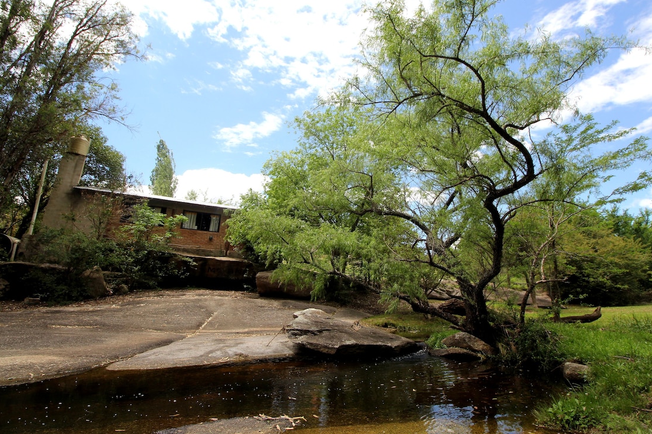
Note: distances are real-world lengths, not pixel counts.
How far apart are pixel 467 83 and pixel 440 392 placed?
513cm

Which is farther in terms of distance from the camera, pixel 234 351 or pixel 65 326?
pixel 65 326

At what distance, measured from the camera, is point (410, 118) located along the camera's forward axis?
639 cm

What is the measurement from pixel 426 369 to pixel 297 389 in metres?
2.88

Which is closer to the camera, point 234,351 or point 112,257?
point 234,351

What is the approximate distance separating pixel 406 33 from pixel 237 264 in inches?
569

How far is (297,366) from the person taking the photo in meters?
6.94

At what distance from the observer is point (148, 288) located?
1564 centimetres

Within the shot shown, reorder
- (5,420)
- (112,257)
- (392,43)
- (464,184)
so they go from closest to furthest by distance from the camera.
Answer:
(5,420)
(392,43)
(464,184)
(112,257)

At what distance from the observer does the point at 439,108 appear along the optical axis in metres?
5.52

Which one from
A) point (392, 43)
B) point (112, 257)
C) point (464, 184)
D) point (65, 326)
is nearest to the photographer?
point (392, 43)

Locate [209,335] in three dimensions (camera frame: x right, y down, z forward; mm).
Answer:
(-2944, 3019, 8877)

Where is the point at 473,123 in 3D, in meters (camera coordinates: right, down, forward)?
(2.75, -1.74, 6.38)

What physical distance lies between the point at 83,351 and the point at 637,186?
35.4 ft

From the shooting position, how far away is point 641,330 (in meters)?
8.02

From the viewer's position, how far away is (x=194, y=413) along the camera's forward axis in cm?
429

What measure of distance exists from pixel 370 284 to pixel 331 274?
1.16 meters

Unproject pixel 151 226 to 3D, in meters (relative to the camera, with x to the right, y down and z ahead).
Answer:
(-8.22, 0.43, 16.47)

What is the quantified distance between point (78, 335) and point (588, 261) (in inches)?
762

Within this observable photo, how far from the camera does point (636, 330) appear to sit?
26.5 ft

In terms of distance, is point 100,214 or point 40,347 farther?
point 100,214

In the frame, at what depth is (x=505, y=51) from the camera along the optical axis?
215 inches

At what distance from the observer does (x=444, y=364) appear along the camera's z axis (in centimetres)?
731
